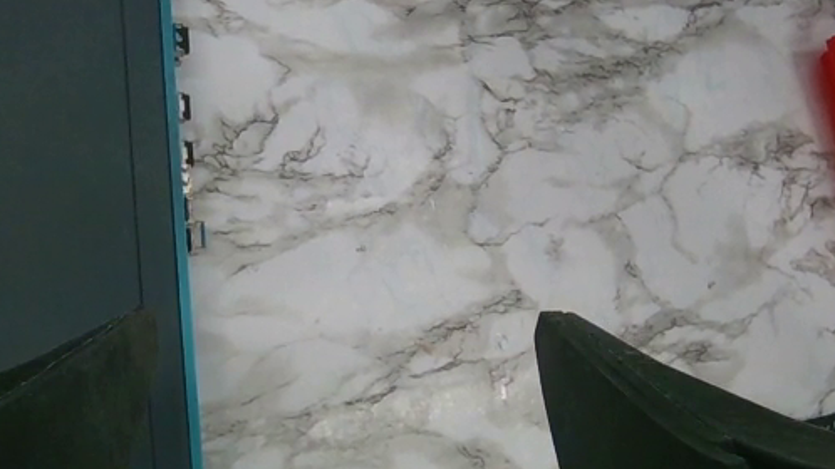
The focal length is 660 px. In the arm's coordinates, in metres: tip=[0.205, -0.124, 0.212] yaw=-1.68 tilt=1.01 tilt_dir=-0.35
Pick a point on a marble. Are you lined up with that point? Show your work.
Marble: at (498, 87)
Where the gripper would land if lowered vertically: (224, 315)
Error right in the image ≈ 0.162 m
Error up in the image ≈ 0.138 m
Image right, in the arm's axes = (cos(yaw), sin(yaw)) = (cos(-1.68), sin(-1.68)) = (-0.109, -0.994)
Image up, in the arm's axes = (-sin(yaw), cos(yaw)) = (0.994, -0.109)
Move = error right · image right + error up · image up = 0.162 · (-0.109, -0.994) + 0.138 · (0.994, -0.109) = (0.120, -0.176) m
Target = tip + move = (0.205, -0.124) + (0.120, -0.176) = (0.325, -0.300) m
Distance to move = √(0.120² + (-0.176)²) = 0.213 m
Lined up (within 0.02 m)? 0.213 ≥ 0.02, so no
